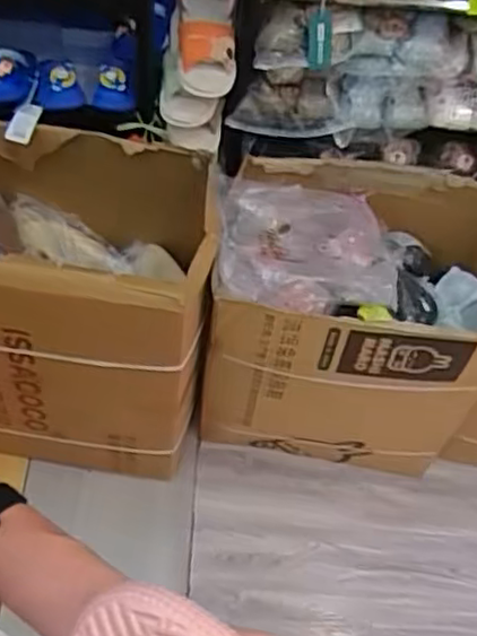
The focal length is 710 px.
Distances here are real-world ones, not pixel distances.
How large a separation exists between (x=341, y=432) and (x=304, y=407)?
0.130 meters

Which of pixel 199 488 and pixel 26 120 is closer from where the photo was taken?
pixel 26 120

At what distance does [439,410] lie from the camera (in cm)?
151.6

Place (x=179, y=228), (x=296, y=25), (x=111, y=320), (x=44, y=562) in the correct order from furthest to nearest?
1. (x=179, y=228)
2. (x=296, y=25)
3. (x=111, y=320)
4. (x=44, y=562)

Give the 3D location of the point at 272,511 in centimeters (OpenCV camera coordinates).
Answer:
(8.3, 47.3, 173.4)

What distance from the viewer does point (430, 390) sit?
146.8cm

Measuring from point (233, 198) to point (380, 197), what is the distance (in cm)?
38.2

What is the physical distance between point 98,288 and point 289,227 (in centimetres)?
44.6

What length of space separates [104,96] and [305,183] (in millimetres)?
469

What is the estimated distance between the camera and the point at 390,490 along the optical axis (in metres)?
1.826

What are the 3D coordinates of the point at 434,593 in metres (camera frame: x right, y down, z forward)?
(0.449, 0.637, 1.660)

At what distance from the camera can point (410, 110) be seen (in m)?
1.452

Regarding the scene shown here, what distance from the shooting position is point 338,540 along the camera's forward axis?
5.609 ft

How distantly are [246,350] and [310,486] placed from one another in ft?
1.756

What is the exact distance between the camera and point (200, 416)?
1.672 meters

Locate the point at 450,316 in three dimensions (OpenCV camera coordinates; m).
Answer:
(0.451, 0.000, 1.586)

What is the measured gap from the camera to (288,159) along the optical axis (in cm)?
161.5

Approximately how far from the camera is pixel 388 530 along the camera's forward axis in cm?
172.6

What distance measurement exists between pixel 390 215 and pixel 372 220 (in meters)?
0.141

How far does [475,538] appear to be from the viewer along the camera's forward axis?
1779 mm

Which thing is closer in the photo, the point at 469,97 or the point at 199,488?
the point at 469,97

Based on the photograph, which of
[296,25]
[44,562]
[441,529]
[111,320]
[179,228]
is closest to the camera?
[44,562]

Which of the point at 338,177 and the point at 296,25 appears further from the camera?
the point at 338,177
